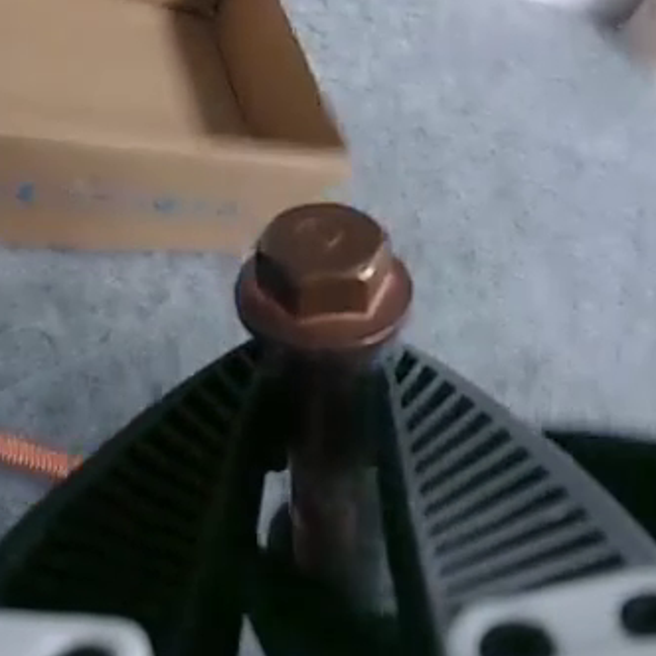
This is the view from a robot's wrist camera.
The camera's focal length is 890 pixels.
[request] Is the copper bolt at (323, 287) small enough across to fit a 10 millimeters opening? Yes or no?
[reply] No.
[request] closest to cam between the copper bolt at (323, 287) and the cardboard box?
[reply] The copper bolt.
